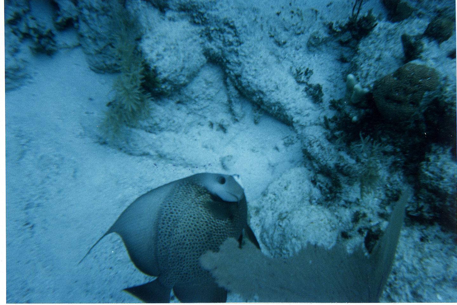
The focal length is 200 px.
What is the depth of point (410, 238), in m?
0.320
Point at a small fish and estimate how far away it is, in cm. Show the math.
Location: (182, 235)
Edge pixels: (132, 294), (232, 176)
Size in the image = √((232 − 132)² + (294 − 176)²) = 155 px
Actual size ≈ 30.0 cm
Depth = focal length × actual size / size in the image = 200 × 30.0 / 155 = 38.7 cm
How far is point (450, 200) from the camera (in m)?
0.306
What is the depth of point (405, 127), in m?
0.365
